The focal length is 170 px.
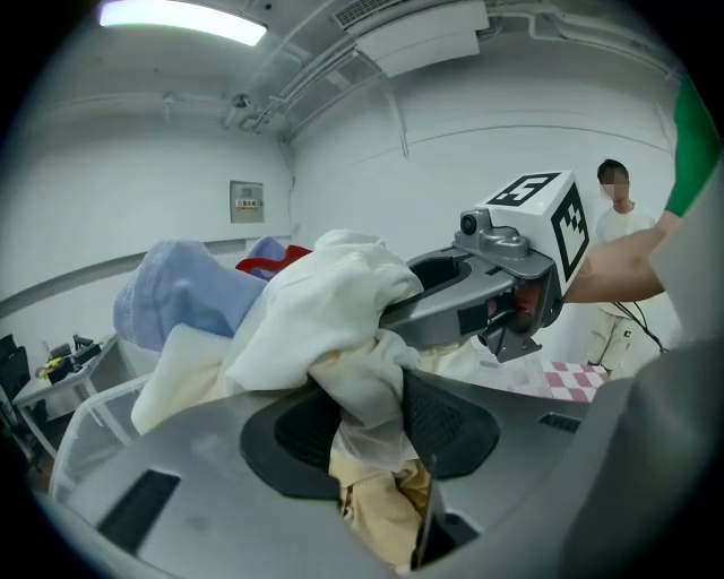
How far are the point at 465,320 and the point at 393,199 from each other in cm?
164.9

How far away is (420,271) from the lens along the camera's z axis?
0.508ft

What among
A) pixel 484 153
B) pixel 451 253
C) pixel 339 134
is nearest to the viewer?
pixel 451 253

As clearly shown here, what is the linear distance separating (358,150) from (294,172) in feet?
4.000

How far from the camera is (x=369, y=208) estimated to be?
5.420 feet

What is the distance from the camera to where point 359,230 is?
5.861ft

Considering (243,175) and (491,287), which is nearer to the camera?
(491,287)

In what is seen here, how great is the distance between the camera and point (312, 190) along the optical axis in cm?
205.3

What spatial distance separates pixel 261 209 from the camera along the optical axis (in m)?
1.997

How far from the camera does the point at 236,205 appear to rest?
1724 millimetres

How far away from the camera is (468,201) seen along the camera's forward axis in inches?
44.56

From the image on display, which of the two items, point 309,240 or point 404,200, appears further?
point 309,240

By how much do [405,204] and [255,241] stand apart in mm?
1950

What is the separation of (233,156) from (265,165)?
45.8 cm

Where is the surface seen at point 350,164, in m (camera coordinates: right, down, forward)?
(-0.172, -1.377, 1.650)

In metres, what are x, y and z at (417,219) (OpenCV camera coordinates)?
(0.458, -0.602, 1.406)

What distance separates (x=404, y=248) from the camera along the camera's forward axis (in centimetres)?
154.2
